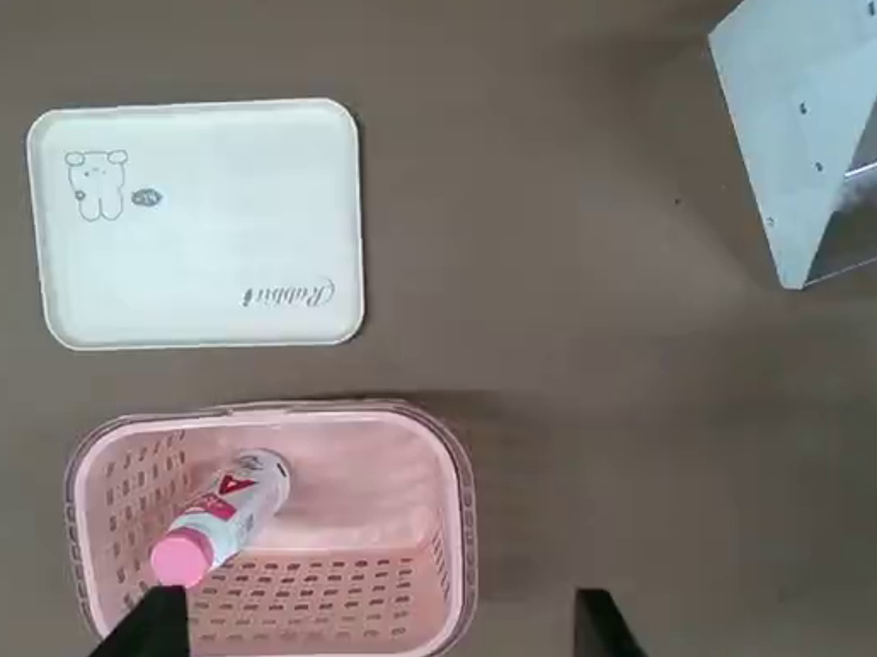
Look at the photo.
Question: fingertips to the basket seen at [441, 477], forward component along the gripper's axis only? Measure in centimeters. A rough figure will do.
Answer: 32cm or so.

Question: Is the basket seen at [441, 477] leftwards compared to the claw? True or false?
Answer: False

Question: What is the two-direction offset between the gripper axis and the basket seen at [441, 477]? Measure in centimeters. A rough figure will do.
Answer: The gripper should go 2cm to the right and 6cm down.

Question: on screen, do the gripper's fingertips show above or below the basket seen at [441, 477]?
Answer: The gripper's fingertips appear below the basket seen at [441, 477] in the image.

